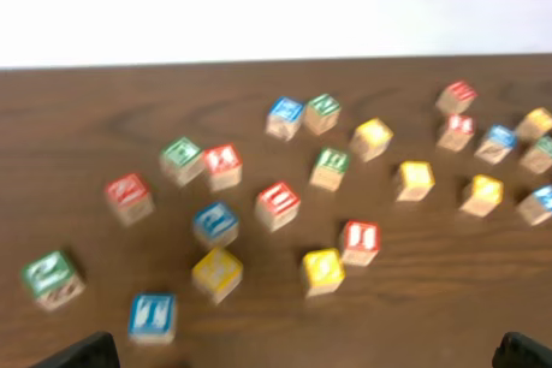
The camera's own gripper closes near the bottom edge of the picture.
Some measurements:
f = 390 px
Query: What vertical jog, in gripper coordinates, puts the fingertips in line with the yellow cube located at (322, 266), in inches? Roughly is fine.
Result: 5 inches down
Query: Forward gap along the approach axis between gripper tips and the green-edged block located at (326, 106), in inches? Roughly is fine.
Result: about 15 inches
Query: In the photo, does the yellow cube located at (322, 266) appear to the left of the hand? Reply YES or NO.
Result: NO
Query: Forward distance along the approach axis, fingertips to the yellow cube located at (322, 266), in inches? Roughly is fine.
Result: about 9 inches
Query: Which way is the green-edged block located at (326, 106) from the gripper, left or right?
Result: right
